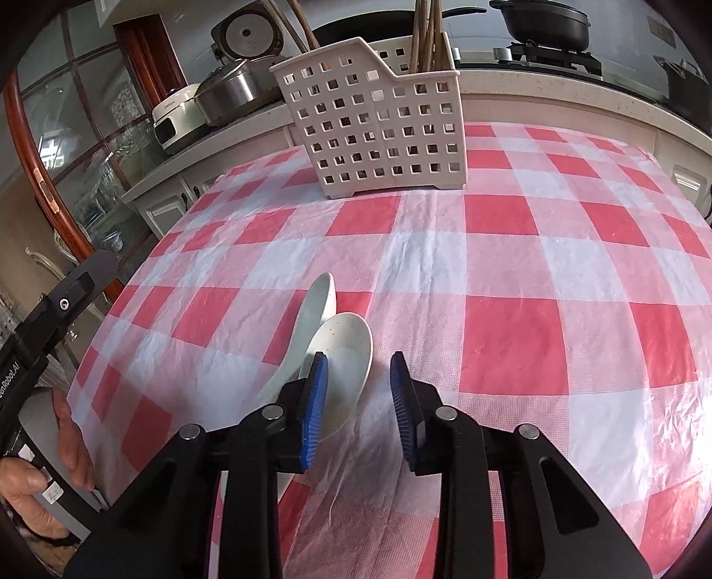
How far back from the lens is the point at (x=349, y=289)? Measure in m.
Maybe 0.178 m.

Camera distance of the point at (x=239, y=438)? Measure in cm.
The point at (x=239, y=438) sits about 6.2 cm away.

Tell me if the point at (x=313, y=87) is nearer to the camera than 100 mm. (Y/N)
N

